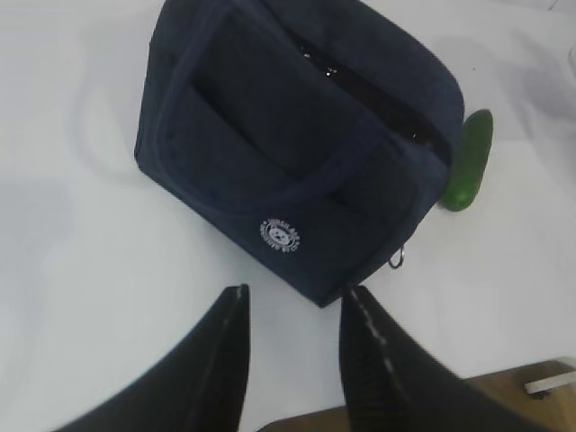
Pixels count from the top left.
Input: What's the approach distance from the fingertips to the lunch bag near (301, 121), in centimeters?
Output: 11.9 centimeters.
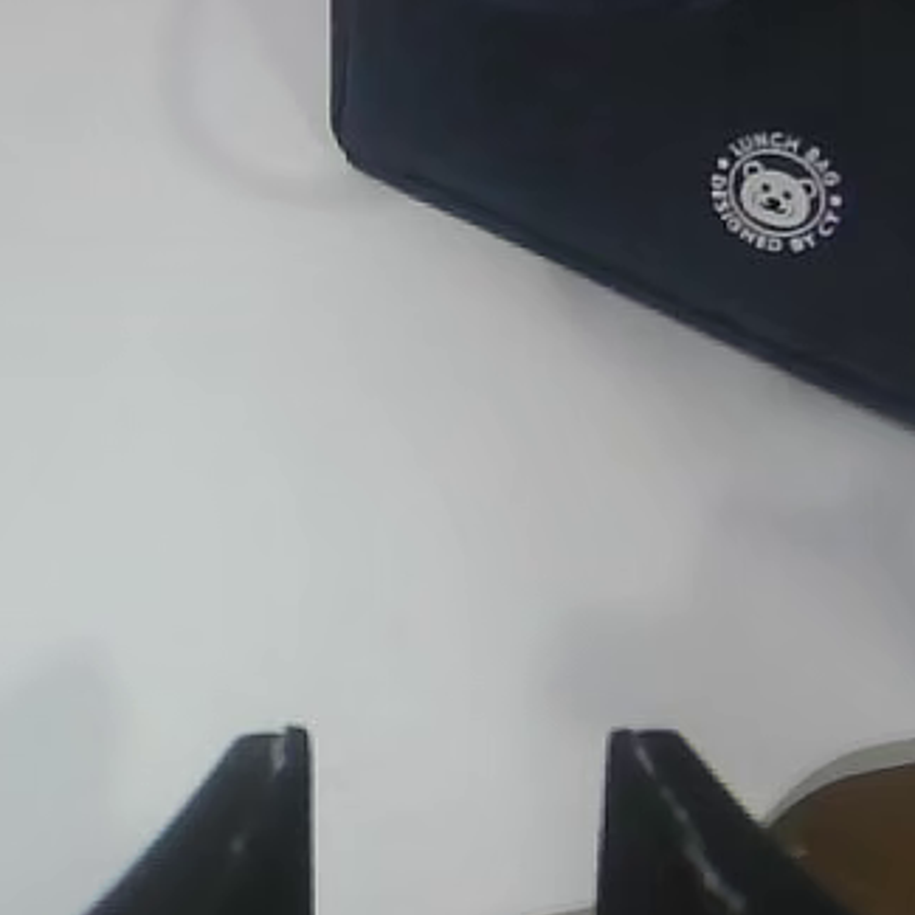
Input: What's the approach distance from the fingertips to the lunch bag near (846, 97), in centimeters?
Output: 19.0 centimeters.
